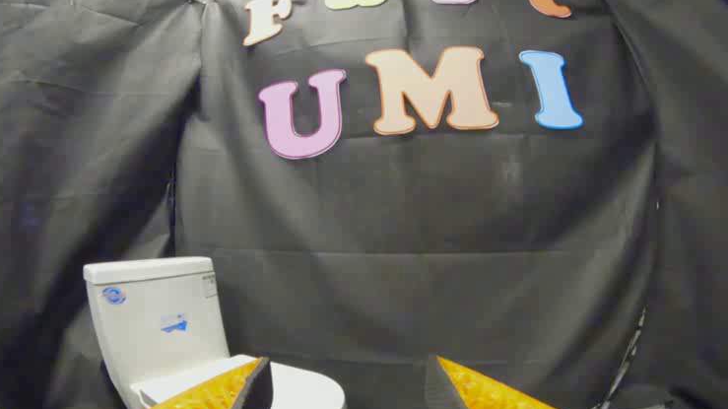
**Question:** I want to know how far pixel column 137, row 351 is from the camera.
**Answer:** About 49.7 centimeters from the camera.

**Question:** I want to know how far pixel column 148, row 302 is from the camera.
**Answer:** About 56.4 centimeters from the camera.

**Question:** I want to know how far the white ceramic toilet seen at column 192, row 355 is from the camera.
**Answer:** About 63.4 centimeters from the camera.

**Question:** I want to know how far pixel column 342, row 151 is from the camera.
**Answer:** About 88.9 centimeters from the camera.

**Question:** I want to know how far pixel column 152, row 54 is from the camera.
**Answer:** About 85.7 centimeters from the camera.

**Question:** I want to know how far pixel column 581, row 381 is from the camera.
**Answer:** About 67.0 centimeters from the camera.

